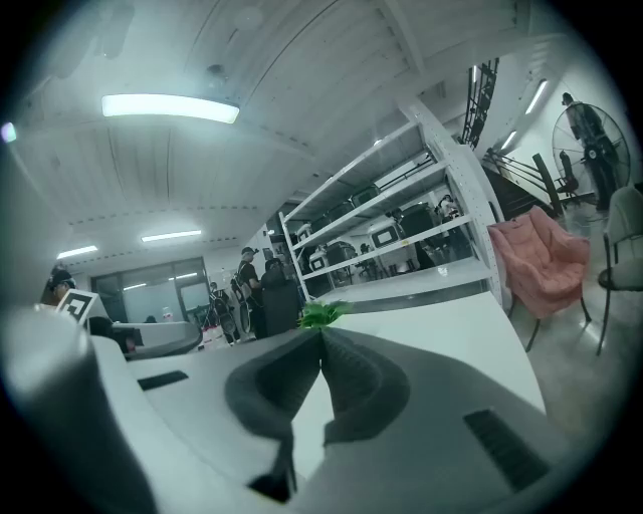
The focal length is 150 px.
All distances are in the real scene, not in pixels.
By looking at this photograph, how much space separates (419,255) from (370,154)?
7.098 ft

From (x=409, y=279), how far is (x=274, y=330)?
4.459 ft

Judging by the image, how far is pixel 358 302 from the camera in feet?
4.630

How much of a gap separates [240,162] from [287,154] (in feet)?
2.329

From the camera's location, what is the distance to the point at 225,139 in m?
1.369

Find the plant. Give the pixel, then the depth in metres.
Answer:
(323,312), 0.455 metres

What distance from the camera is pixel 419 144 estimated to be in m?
1.118

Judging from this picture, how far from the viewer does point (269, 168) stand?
2.196 m

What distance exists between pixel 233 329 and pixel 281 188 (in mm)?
3496

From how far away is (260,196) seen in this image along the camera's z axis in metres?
2.851

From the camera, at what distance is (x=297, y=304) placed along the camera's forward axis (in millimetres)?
999

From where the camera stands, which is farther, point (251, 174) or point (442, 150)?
point (251, 174)

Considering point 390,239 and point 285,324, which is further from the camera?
point 390,239

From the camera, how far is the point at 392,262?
2.748 metres

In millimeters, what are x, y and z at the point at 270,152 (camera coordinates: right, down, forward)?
(-706, -1469, 1882)

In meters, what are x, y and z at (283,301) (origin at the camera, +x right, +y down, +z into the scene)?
(-0.268, 0.354, 1.081)

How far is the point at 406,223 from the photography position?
1140 millimetres

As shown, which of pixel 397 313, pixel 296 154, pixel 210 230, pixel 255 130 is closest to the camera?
pixel 397 313
